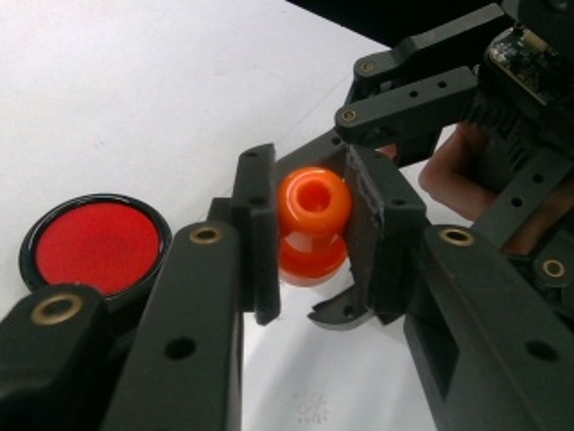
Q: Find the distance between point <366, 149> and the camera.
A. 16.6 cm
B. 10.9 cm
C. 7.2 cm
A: B.
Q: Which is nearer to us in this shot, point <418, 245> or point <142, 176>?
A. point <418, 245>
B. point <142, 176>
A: A.
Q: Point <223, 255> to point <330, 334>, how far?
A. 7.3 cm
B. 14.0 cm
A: B.
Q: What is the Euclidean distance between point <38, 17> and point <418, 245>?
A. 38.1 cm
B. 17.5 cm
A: A.
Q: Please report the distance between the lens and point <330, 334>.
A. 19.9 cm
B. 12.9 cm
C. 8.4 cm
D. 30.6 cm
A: A.
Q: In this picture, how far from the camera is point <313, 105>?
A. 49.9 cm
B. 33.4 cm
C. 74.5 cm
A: B.
